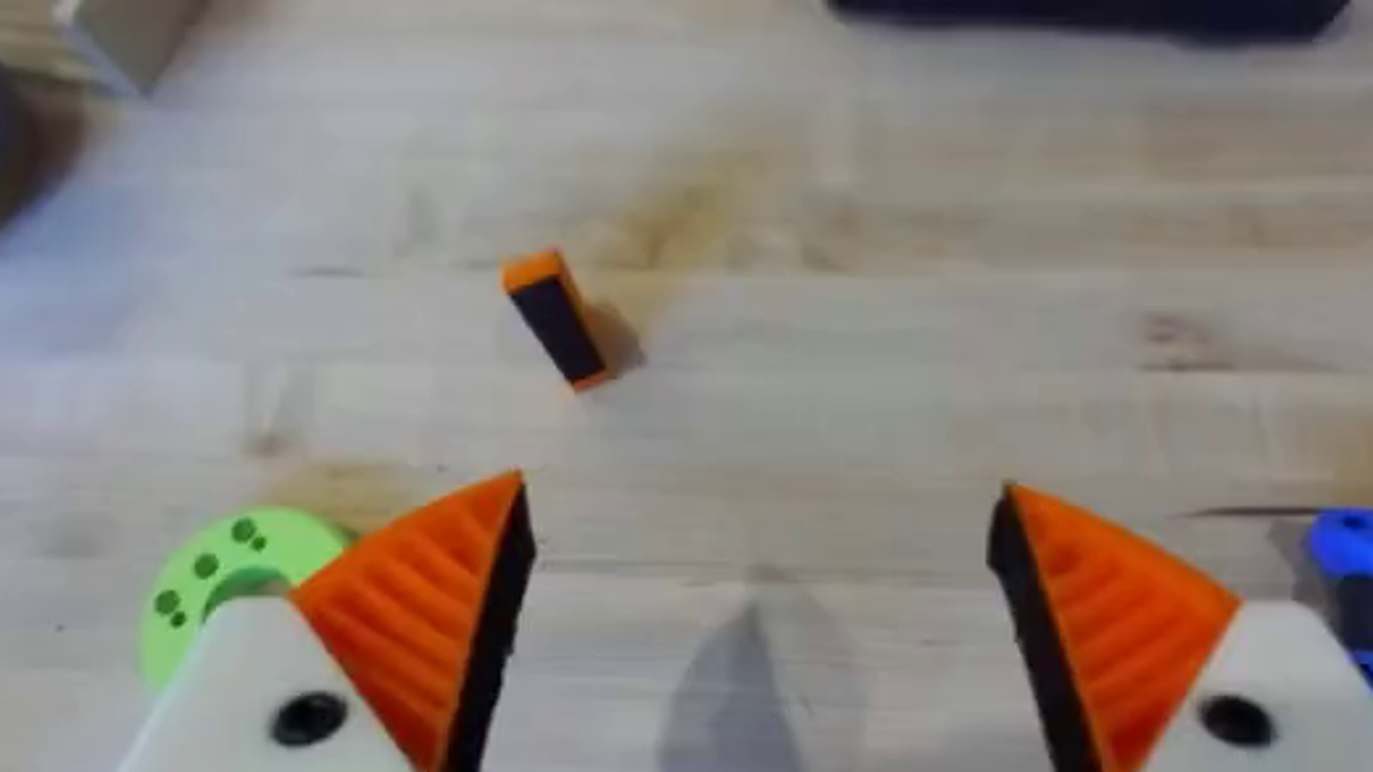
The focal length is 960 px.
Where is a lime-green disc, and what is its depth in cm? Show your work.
Location: (230, 565)
Endpoints: (141, 638), (310, 511)
Span in pixels = √((310 − 141)² + (638 − 511)²) = 211 px
Real span ≈ 7.8 cm
Depth = focal length × real span ÷ span in pixels = 960 × 7.8 ÷ 211 = 35.5 cm
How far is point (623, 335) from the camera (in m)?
0.41
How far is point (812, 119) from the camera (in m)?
0.44
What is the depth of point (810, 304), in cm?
41.2
